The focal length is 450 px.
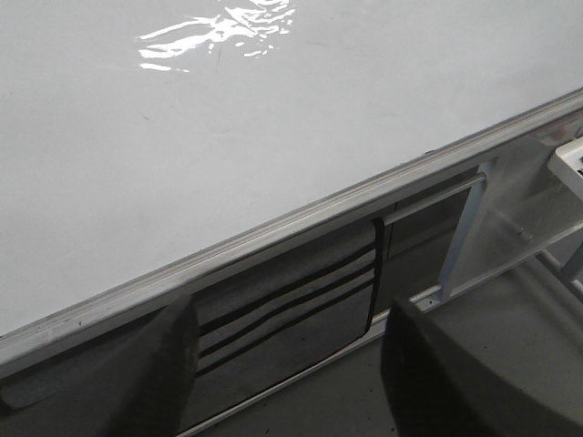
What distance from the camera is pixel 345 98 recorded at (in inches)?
13.56

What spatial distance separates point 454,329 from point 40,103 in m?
1.105

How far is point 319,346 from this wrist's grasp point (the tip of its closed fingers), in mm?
532

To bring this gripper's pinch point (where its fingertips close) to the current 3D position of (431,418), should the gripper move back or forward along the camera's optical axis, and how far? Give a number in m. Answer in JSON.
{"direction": "back", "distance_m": 0.032}

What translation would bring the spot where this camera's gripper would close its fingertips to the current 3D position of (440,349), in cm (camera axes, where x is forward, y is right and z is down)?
(-2.9, 2.9, -0.4)

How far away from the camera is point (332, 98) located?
340 millimetres

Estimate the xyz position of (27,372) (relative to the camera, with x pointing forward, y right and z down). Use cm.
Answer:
(38.8, -22.6, 14.8)

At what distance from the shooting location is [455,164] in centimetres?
39.3

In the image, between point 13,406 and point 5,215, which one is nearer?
point 5,215

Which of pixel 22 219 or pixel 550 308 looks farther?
pixel 550 308

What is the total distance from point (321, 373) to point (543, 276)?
25.86 inches

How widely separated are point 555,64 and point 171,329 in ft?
1.407

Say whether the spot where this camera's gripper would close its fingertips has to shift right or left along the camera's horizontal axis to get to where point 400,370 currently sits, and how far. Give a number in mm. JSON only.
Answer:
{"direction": "right", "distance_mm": 24}

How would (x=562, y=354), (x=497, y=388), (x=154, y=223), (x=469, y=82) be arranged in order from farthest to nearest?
(x=562, y=354) > (x=469, y=82) > (x=154, y=223) > (x=497, y=388)

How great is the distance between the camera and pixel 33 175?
0.284 metres

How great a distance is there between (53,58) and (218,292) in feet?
0.810

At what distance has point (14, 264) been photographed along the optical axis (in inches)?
11.51

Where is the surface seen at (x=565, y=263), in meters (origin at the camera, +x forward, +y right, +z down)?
(1.124, 0.677, 0.157)

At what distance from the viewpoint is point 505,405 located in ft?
0.231

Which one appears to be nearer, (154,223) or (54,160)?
(54,160)

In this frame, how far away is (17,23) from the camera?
0.263 meters

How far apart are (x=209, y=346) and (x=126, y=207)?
0.225 m

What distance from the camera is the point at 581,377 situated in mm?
1048

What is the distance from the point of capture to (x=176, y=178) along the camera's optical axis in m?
0.314

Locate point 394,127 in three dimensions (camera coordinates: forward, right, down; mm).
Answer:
(365, 83, -60)

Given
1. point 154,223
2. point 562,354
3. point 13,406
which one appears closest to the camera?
point 154,223

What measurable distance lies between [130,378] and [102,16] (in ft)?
0.862
